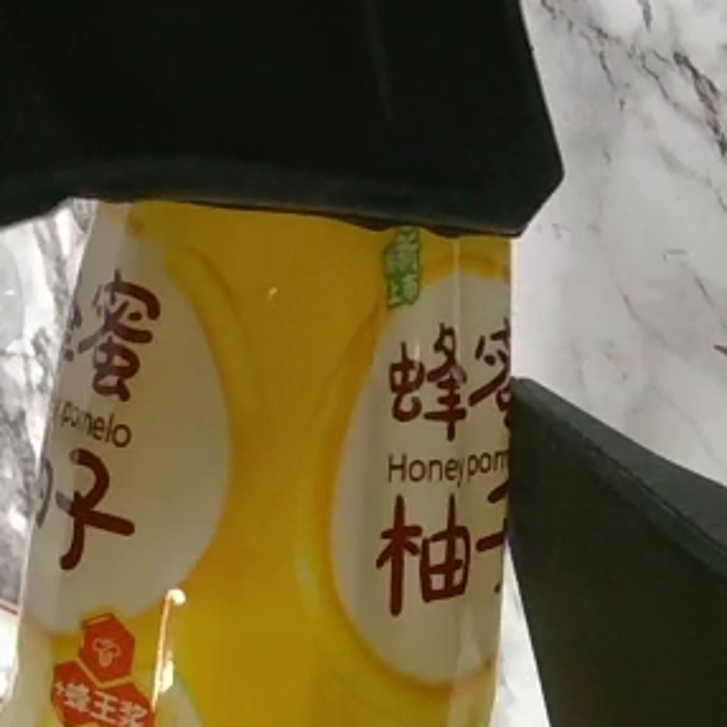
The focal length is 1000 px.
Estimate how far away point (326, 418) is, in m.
0.12
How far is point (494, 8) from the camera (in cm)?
11.3
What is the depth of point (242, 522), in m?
0.11
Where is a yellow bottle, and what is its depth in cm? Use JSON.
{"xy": [255, 644], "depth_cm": 11.4}
